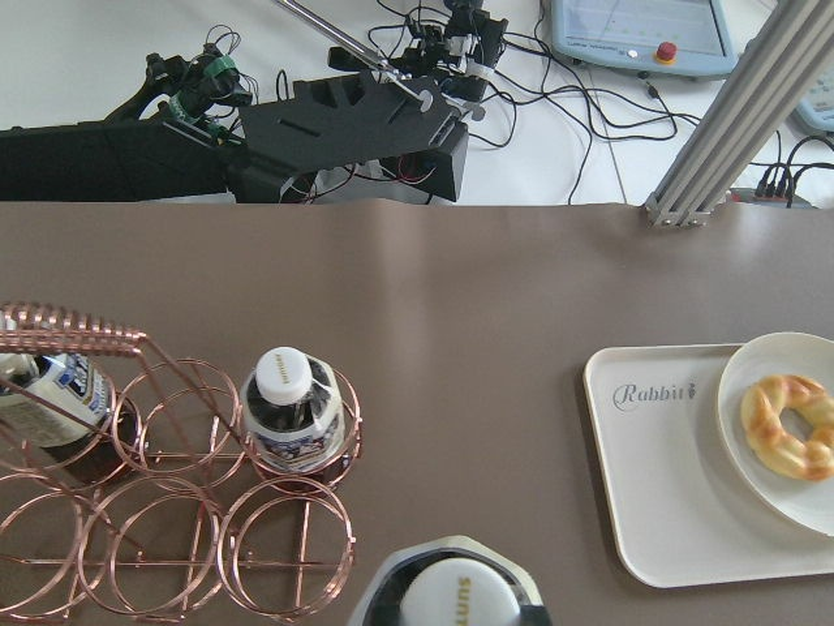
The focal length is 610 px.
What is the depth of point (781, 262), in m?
0.687
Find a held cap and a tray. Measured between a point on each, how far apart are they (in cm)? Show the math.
Held cap: pixel (450, 600), depth ≈ 15.3 cm
Tray: pixel (665, 481), depth ≈ 55.1 cm
Gap across the image ≈ 23.1 cm
Depth gap = 55.1 − 15.3 = 39.8 cm
Total distance = √(gap across the image² + depth gap²) = √(23.1² + 39.8²) = 46.0 cm
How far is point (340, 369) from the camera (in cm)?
58.0
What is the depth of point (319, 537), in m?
0.506
